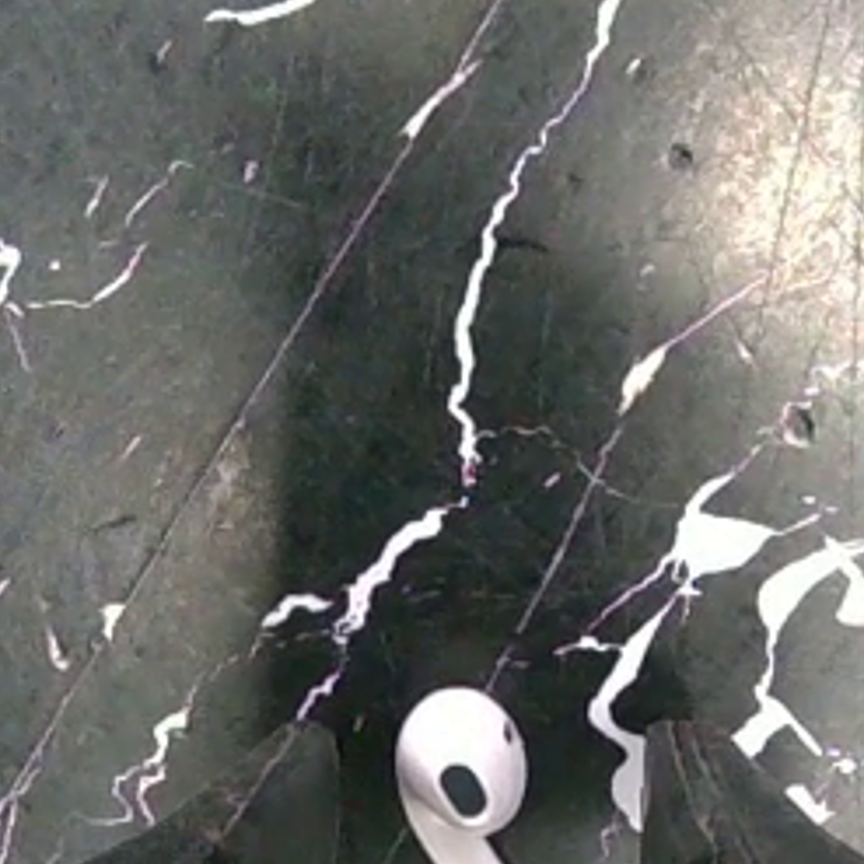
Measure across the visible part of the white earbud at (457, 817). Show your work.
Actual size ≈ 1.2 cm
Edges: (408, 818), (513, 816)
Apparent size = sqrt((513 - 408)^2 + (818 - 816)^2) = 105 px
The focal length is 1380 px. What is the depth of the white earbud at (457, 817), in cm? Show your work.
Depth = focal length * actual size / apparent size = 1380 * 1.2 / 105 = 15.8 cm
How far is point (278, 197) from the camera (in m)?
0.14
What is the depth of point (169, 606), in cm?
15.0
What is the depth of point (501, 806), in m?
0.15
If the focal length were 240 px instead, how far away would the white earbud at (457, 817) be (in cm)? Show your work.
Depth = focal length * actual size / apparent size = 240 * 1.2 / 105 = 2.7 cm
